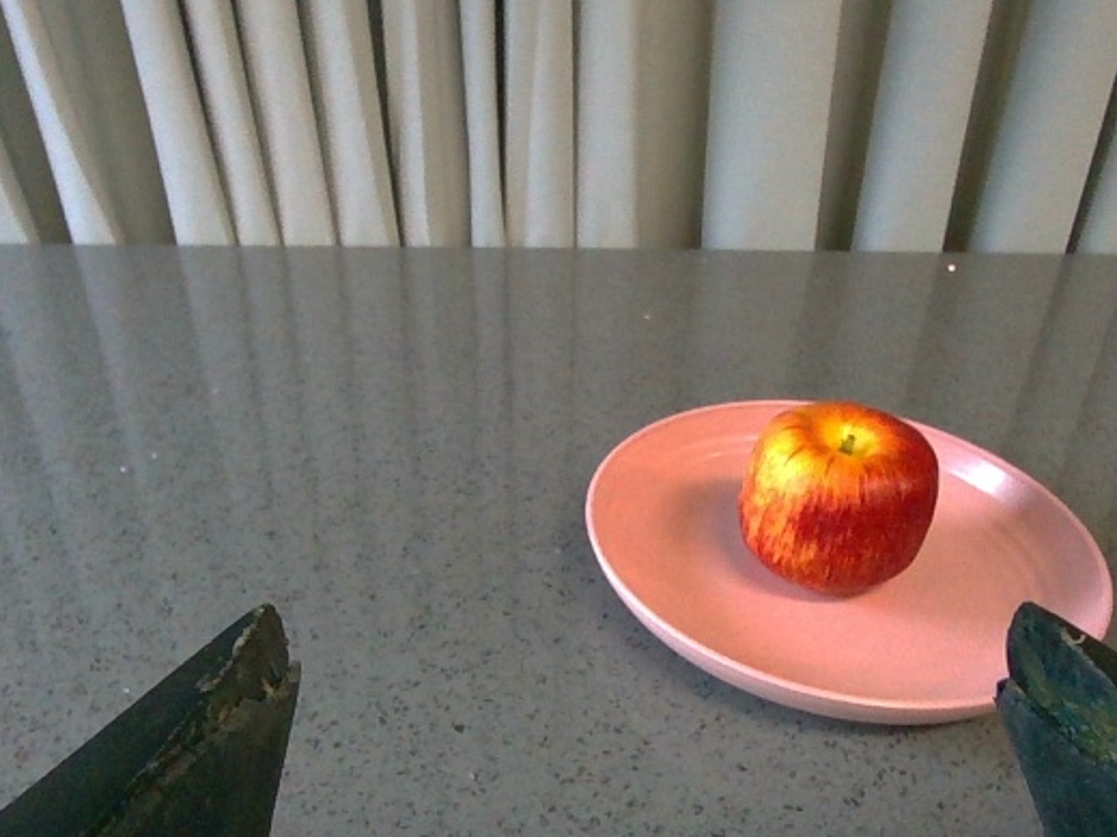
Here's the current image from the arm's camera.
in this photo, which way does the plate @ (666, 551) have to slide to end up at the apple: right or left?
Right.

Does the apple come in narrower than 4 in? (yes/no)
Yes.

